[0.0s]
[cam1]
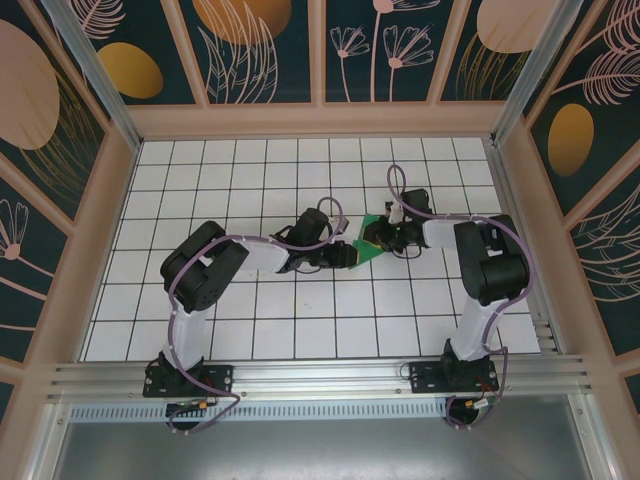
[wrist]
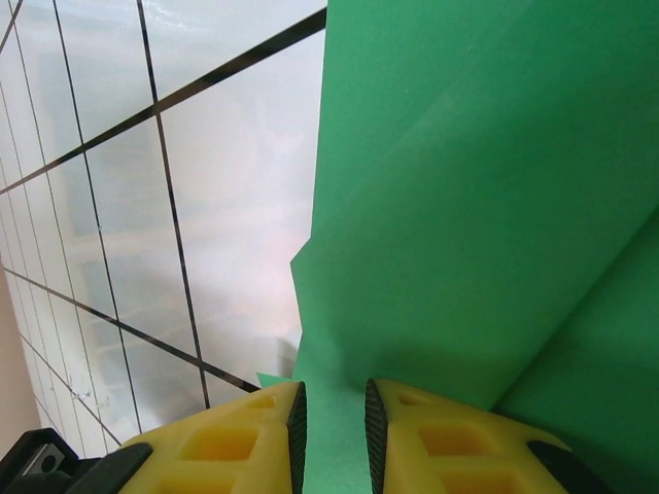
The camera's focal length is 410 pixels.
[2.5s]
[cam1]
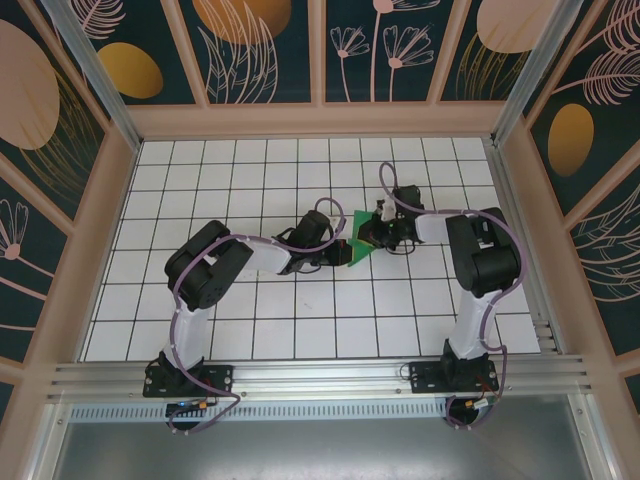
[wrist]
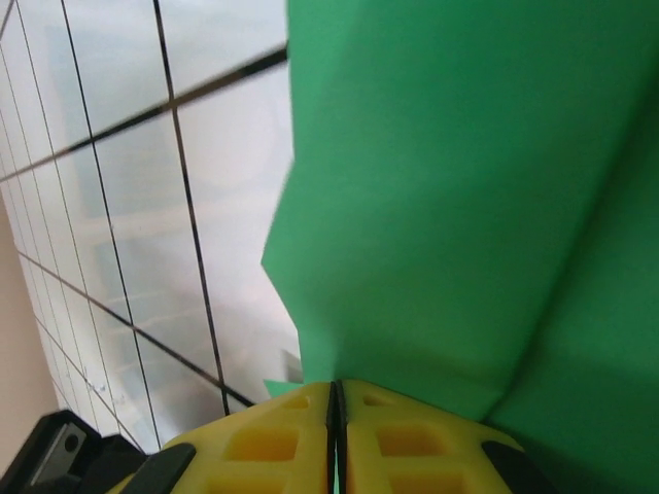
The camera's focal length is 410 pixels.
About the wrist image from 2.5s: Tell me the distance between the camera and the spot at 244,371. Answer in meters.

0.13 metres

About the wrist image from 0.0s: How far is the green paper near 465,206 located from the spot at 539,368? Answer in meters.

0.03 metres

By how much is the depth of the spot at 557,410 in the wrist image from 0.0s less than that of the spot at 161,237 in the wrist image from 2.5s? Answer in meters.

0.10 metres

